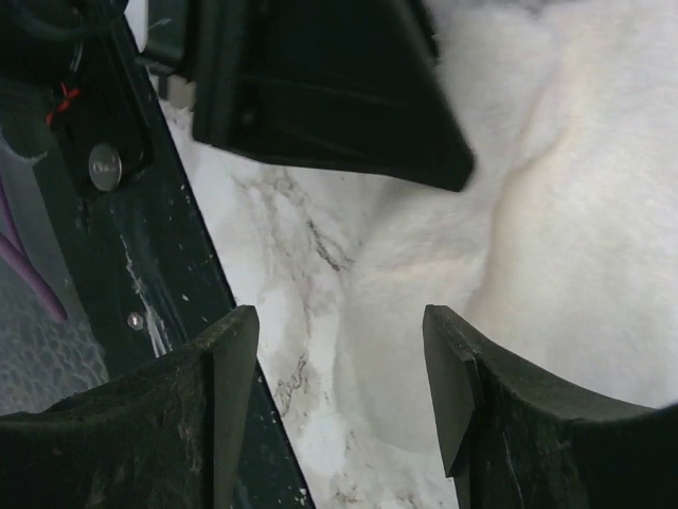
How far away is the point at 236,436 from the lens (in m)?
0.12

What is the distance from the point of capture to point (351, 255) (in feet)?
0.77

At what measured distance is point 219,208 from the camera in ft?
0.89

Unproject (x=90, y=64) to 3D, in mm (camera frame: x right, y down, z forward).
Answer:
(-157, -120, 297)

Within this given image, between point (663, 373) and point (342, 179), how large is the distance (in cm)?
16.3

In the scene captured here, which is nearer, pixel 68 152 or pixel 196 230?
pixel 196 230

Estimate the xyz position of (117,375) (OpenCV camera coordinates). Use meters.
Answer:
(-0.153, 0.084, 0.322)

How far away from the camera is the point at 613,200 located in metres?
0.18

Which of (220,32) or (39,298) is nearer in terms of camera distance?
(220,32)

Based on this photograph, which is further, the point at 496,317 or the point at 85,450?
the point at 496,317

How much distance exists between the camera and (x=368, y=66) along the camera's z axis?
126 millimetres

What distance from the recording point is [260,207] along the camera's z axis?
0.842 feet

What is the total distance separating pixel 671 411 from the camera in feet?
0.12

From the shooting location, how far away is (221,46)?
0.11 metres

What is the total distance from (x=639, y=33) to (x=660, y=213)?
6.7 centimetres

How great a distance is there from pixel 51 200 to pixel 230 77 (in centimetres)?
28.1

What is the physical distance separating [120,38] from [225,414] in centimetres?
27.0

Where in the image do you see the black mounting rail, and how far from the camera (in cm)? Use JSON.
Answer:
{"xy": [138, 244], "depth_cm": 30.2}
